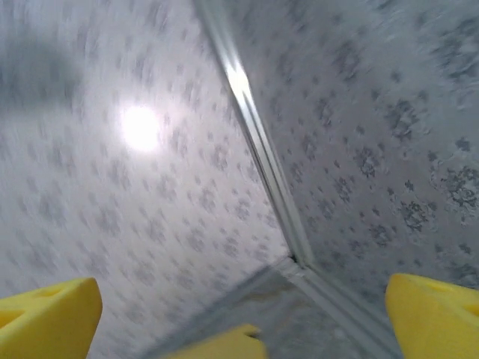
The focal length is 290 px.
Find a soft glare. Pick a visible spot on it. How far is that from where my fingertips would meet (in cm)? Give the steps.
Where the fingertips would meet: at (243, 290), depth: about 9.3 cm
Soft glare: at (140, 125), depth: about 49.2 cm
Forward = object depth - fingertip depth = 49.2 - 9.3 = 39.9 cm
Right of the fingertips: about -17.0 cm
Down from the fingertips: about -12.8 cm
Distance = sqrt(forward^2 + right^2 + down^2) = sqrt(39.9^2 + (-17.0)^2 + (-12.8)^2) = 45.2 cm
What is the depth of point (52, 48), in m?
0.41
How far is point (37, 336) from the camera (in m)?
0.07
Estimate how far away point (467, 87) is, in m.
0.23
